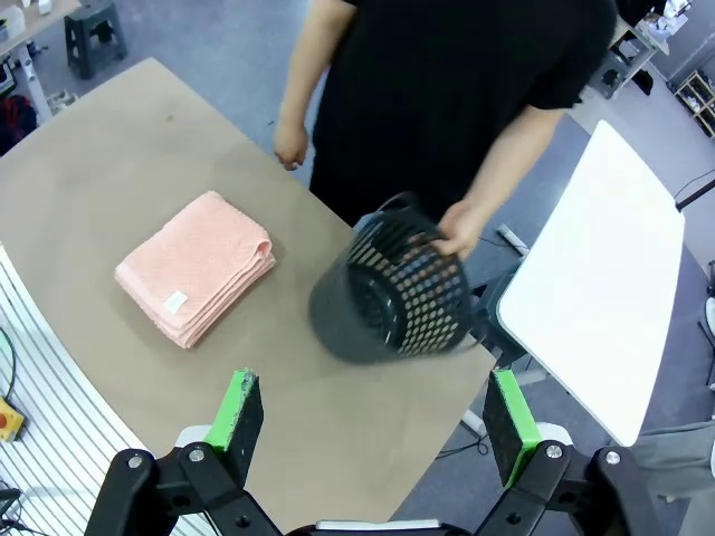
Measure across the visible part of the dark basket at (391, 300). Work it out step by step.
Real size ≈ 25.9 cm
Edges: (333, 352), (442, 256)
Size in pixels = √((442 - 333)² + (352 - 256)²) = 145 px
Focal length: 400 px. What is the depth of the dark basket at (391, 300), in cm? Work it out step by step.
Depth = focal length · real size / size in pixels = 400 · 25.9 / 145 = 71.4 cm
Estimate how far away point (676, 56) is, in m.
3.390
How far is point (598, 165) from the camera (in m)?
1.266
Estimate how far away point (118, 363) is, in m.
0.632
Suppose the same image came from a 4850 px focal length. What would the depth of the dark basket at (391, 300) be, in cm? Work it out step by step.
Depth = focal length · real size / size in pixels = 4850 · 25.9 / 145 = 866.3 cm
